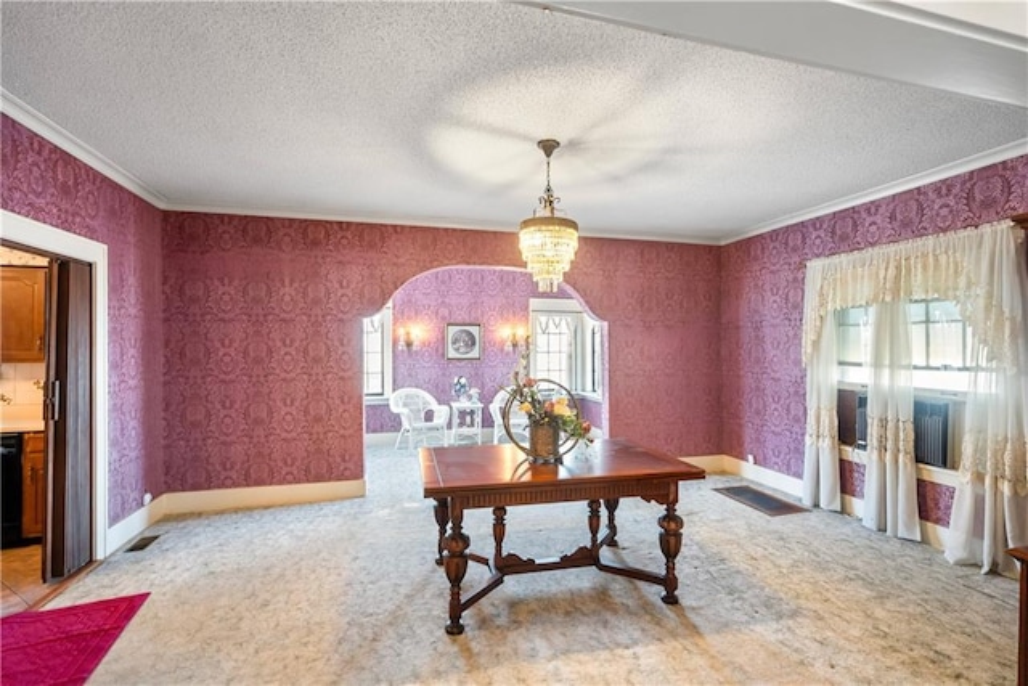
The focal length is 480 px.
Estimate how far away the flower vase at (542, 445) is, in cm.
274.4
